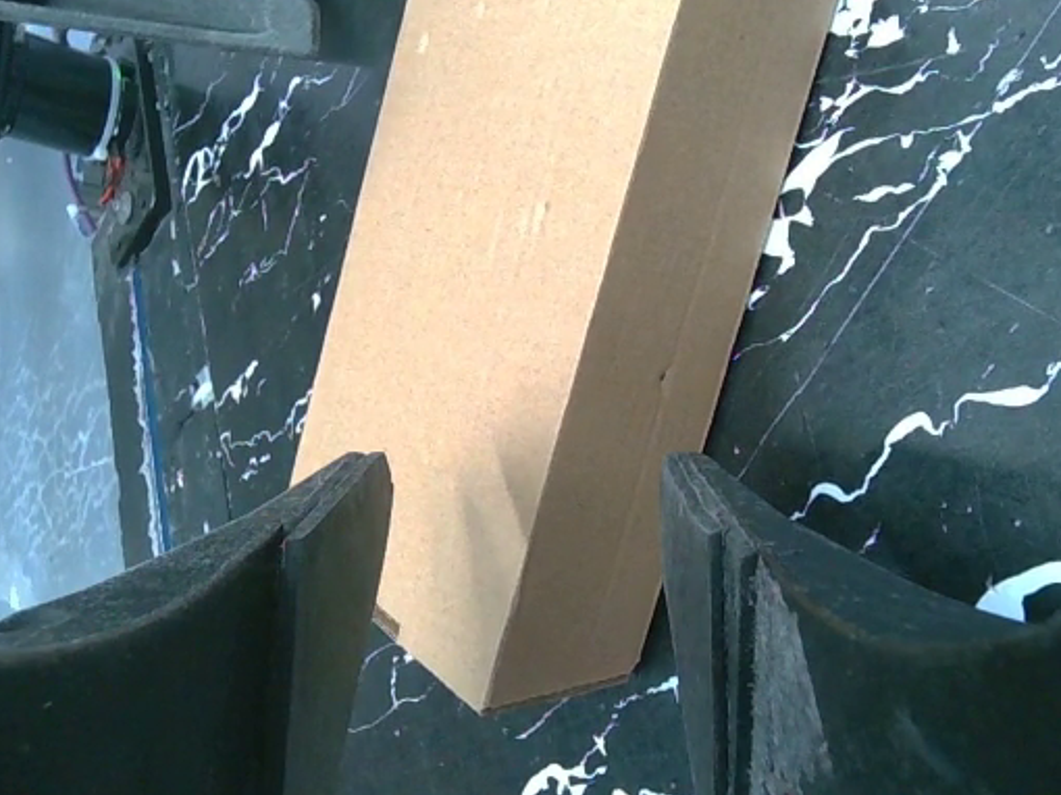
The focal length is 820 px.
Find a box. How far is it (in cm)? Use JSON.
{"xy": [614, 30], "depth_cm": 16.0}
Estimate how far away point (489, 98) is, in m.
0.185
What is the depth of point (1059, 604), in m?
0.145
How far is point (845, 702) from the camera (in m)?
0.063
